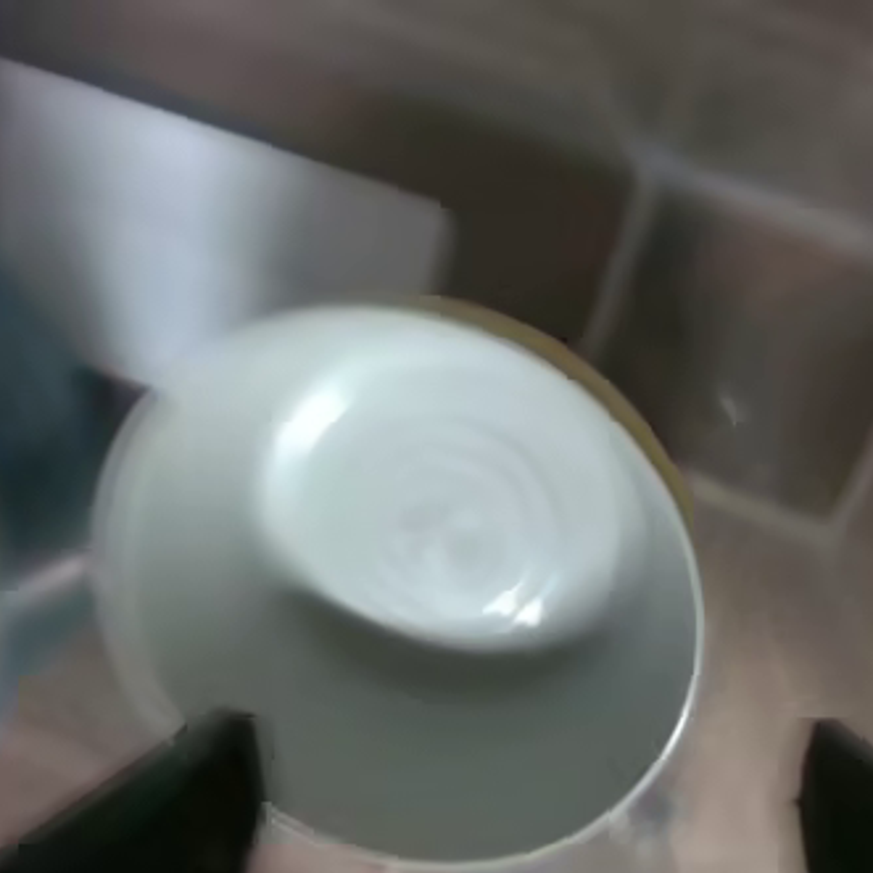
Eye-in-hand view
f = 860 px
How far off are the gripper fingertips from the white bowl near (407,571)?
12 centimeters
